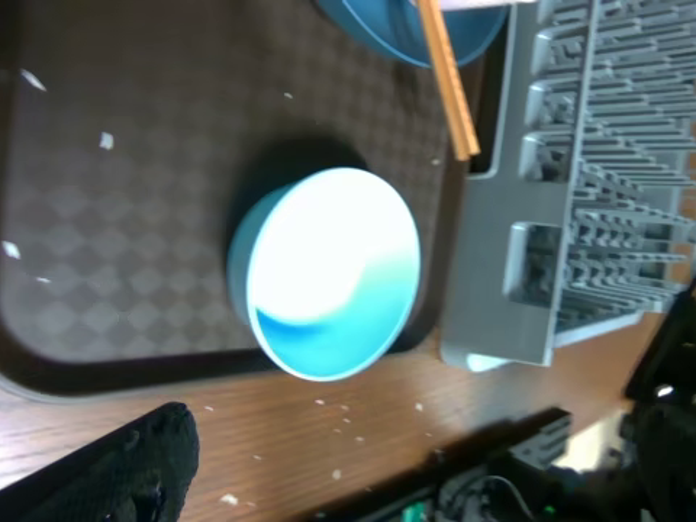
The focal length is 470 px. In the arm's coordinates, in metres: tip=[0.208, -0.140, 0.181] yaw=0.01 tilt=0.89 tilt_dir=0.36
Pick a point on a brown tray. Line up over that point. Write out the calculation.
Brown tray: pixel (94, 313)
Where the gripper would land: (103, 281)
Error right in the picture ≈ -0.004 m
Error up in the picture ≈ -0.015 m
Picture right, in the arm's axes = (cos(yaw), sin(yaw)) = (cos(0.01), sin(0.01)) = (1.000, 0.010)
Picture up, in the arm's axes = (-sin(yaw), cos(yaw)) = (-0.010, 1.000)
Move = error right × picture right + error up × picture up = -0.004 × (1.000, 0.010) + (-0.015) × (-0.010, 1.000) = (-0.004, -0.015) m
Target = tip + move = (0.208, -0.140) + (-0.004, -0.015) = (0.204, -0.155) m
Length of the move = √((-0.004)² + (-0.015)²) = 0.016 m
Lined up before the move (within 0.02 m)? 0.016 < 0.02, so yes
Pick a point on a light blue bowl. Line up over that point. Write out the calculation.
Light blue bowl: pixel (326, 335)
Where the gripper would land: (103, 281)
Error right in the picture ≈ 0.116 m
Error up in the picture ≈ -0.052 m
Picture right, in the arm's axes = (cos(yaw), sin(yaw)) = (cos(0.01), sin(0.01)) = (1.000, 0.010)
Picture up, in the arm's axes = (-sin(yaw), cos(yaw)) = (-0.010, 1.000)
Move = error right × picture right + error up × picture up = 0.116 × (1.000, 0.010) + (-0.052) × (-0.010, 1.000) = (0.117, -0.051) m
Target = tip + move = (0.208, -0.140) + (0.117, -0.051) = (0.325, -0.191) m
Length of the move = √(0.117² + (-0.051)²) = 0.128 m
Lined up before the move (within 0.02 m)? 0.128 ≥ 0.02, so no
